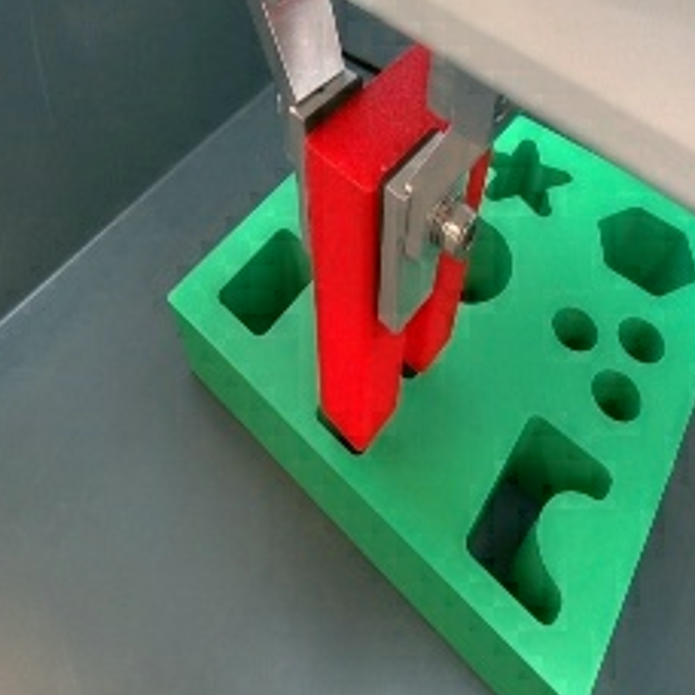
distance camera pixel 1,544
In inches, please. Digits only. Answer: 9.3
camera to pixel 187,4 distance pls
In inches, please. Digits only. Answer: 13.6
Pixel 4,513 and pixel 409,345: which of them is farther from the lens? Answer: pixel 4,513
